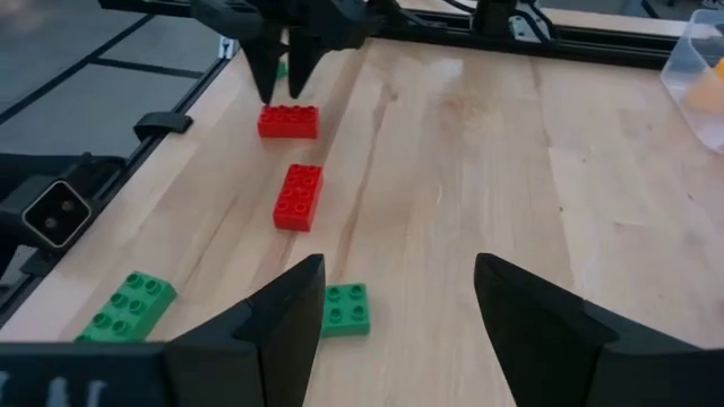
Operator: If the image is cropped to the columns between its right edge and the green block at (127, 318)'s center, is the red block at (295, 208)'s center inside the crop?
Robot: Yes.
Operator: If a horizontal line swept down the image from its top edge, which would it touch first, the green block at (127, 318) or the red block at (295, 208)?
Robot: The red block.
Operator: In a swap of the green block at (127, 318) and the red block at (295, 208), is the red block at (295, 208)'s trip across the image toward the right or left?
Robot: Left.
